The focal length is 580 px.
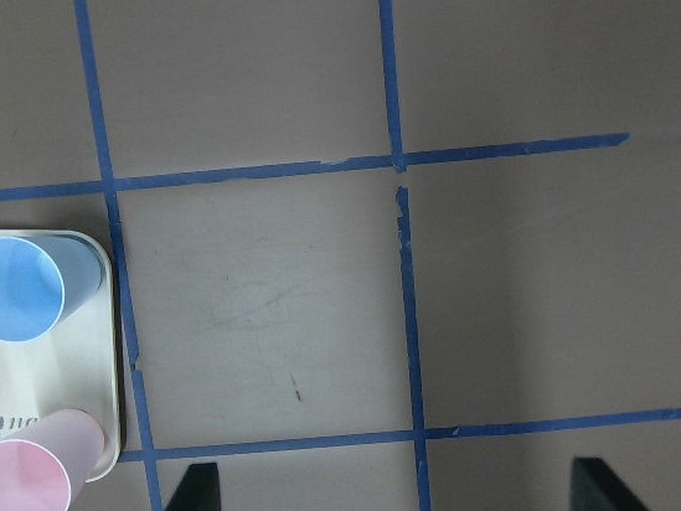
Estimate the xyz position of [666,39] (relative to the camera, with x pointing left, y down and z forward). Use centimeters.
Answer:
(-25.3, -16.8, 44.4)

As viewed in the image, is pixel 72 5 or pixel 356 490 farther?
pixel 356 490

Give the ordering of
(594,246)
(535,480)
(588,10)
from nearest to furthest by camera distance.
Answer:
(588,10) → (594,246) → (535,480)

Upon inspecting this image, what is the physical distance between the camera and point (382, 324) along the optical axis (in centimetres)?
49.5

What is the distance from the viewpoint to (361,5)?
44.8cm

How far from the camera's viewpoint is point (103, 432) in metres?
0.513

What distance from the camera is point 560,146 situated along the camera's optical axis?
462mm

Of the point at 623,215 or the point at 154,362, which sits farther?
the point at 154,362

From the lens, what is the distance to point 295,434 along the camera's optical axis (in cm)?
51.6

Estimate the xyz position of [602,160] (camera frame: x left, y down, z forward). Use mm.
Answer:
(-211, -76, 463)

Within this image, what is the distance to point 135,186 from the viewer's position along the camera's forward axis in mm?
482

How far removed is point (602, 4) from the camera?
441 millimetres

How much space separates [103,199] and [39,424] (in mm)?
190

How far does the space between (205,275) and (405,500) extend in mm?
270

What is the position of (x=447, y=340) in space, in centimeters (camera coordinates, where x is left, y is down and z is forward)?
(-9.2, 7.3, 49.5)

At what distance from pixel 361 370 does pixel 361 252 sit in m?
0.104

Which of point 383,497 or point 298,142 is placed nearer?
point 298,142

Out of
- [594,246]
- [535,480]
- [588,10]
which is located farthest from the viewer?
[535,480]

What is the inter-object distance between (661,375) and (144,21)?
1.700ft

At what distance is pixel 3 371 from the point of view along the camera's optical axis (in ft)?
1.687

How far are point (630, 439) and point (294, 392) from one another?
0.300 meters

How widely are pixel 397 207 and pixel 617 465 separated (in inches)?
12.00

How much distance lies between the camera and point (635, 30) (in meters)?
0.444
